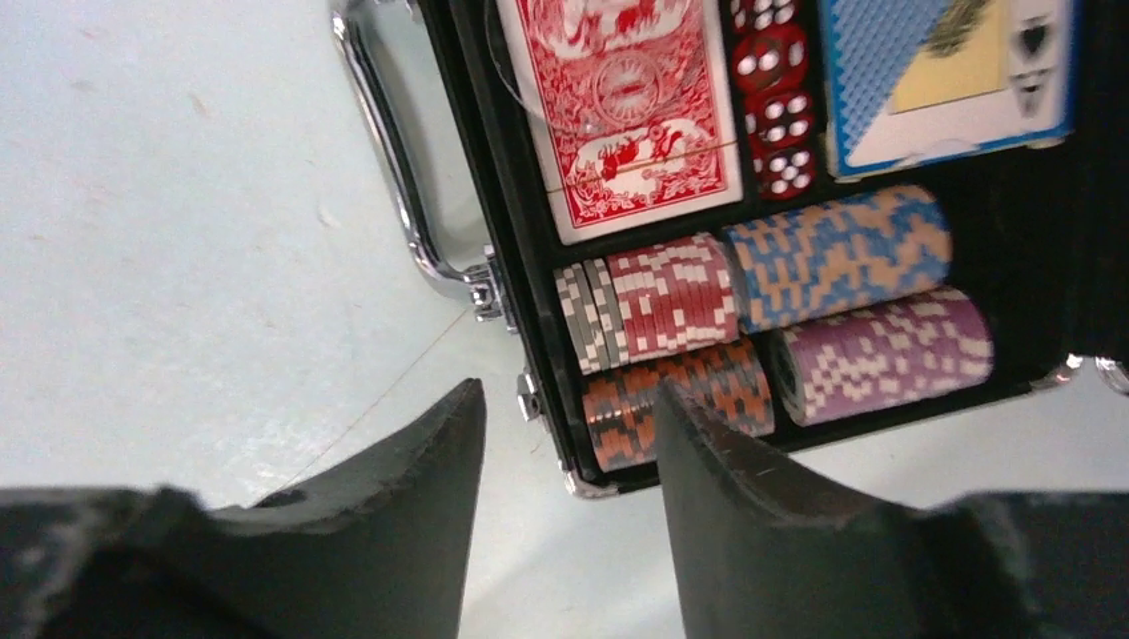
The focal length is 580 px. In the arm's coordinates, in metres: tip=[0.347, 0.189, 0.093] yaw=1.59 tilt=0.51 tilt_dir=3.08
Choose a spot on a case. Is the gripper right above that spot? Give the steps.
Case: at (1032, 200)
Spot straight below the gripper: (561, 321)
Gap right in the picture ≈ 0.166 m
Gap up in the picture ≈ 0.035 m
Picture right, in the arm's axes = (cos(yaw), sin(yaw)) = (cos(1.59), sin(1.59)) = (-0.019, 1.000)
Picture up, in the arm's axes = (-sin(yaw), cos(yaw)) = (-1.000, -0.019)
Move = gap right · picture right + gap up · picture up = 0.166 · (-0.019, 1.000) + 0.035 · (-1.000, -0.019) = (-0.038, 0.165) m
New position = tip + move = (0.347, 0.189) + (-0.038, 0.165) = (0.309, 0.354) m
Distance to move = √((-0.038)² + 0.165²) = 0.169 m
Lined up (within 0.02 m)? 0.169 ≥ 0.02, so no
